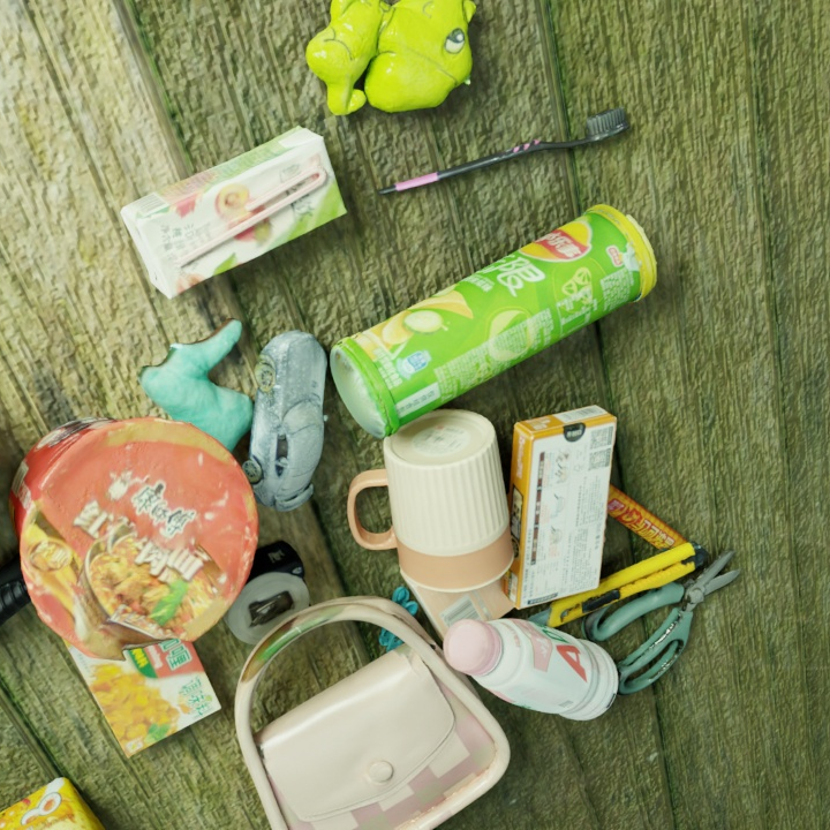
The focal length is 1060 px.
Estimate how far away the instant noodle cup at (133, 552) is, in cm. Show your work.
Endpoints: (15, 532), (257, 532)
True size ≈ 14.4 cm
Size in pixels = 257 − 15 = 242 px
Distance from the camera = focal length × true size ÷ size in pixels = 1060 × 14.4 ÷ 242 = 63.1 cm
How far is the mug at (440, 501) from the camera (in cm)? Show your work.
Endpoints: (438, 410), (438, 592)
True size ≈ 13.0 cm
Size in pixels = 592 − 410 = 182 px
Distance from the camera = focal length × true size ÷ size in pixels = 1060 × 13.0 ÷ 182 = 75.7 cm
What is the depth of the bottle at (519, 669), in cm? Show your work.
Endpoints: (444, 639), (617, 692)
True size ≈ 14.5 cm
Size in pixels = √((617 − 444)² + (692 − 639)²) = 181 px
Distance from the camera = focal length × true size ÷ size in pixels = 1060 × 14.5 ÷ 181 = 84.9 cm
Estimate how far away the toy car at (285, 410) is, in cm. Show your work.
Endpoints: (299, 330), (276, 510)
True size ≈ 11.9 cm
Size in pixels = √((299 − 276)² + (510 − 330)²) = 181 px
Distance from the camera = focal length × true size ÷ size in pixels = 1060 × 11.9 ÷ 181 = 69.7 cm
